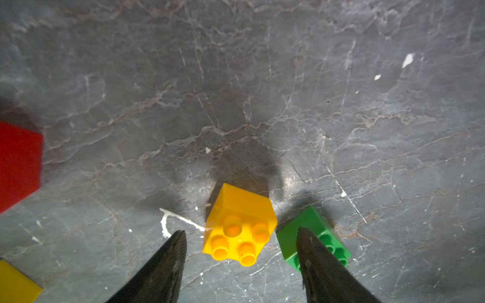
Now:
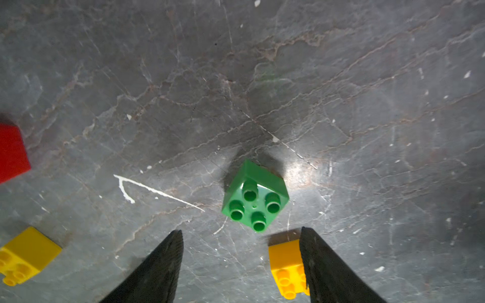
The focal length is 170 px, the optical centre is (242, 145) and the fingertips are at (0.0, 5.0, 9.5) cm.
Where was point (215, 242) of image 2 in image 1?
[247, 283]
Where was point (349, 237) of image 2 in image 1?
[367, 281]
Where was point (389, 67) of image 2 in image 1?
[447, 152]
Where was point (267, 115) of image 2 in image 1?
[345, 172]
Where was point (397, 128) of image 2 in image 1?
[434, 199]
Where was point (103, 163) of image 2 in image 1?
[151, 194]
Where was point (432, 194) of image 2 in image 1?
[436, 249]
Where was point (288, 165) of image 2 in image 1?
[345, 218]
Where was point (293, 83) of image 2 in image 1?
[377, 150]
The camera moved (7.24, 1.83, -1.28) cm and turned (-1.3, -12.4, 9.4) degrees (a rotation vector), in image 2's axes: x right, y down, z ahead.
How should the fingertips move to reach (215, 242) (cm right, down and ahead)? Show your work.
Match in image 1: (247, 283)
Lens distortion: small
Without the rotation = (247, 283) rotated by (1.3, 12.4, -9.4) degrees = (307, 277)
Disparity in x = 307 - 215 = 92 px
Pixels from centre = 307 - 242 = 65 px
Depth = (focal length * move right - pixels from centre * move ahead) / disparity = (170 * 7.24 - 65 * (-1.28)) / 92 = (1230.8 - (-83.2)) / 92 = 1314 / 92 = 14.3 cm
Right of the camera ~ -2.3 cm
Down from the camera ~ 7.8 cm
Offset = (right, down, depth) - fingertips = (-2.3, 7.8, 14.3) - (0.0, 5.0, 9.5) = (-2.3, 2.8, 4.8) cm
Would the fingertips close on that exact spot? no
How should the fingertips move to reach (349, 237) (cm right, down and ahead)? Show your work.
Match in image 1: (367, 281)
Lens distortion: small
Without the rotation = (367, 281) rotated by (1.3, 12.4, -9.4) degrees = (460, 276)
Disparity in x = 460 - 349 = 111 px
Pixels from centre = 460 - 242 = 218 px
Depth = (focal length * move right - pixels from centre * move ahead) / disparity = (170 * 7.24 - 218 * (-1.28)) / 111 = (1230.8 - (-279.04)) / 111 = 1509.84 / 111 = 13.6 cm
Right of the camera ~ 8.6 cm
Down from the camera ~ 7.0 cm
Offset = (right, down, depth) - fingertips = (8.6, 7.0, 13.6) - (0.0, 5.0, 9.5) = (8.6, 2.0, 4.1) cm
Would the fingertips close on that exact spot? no
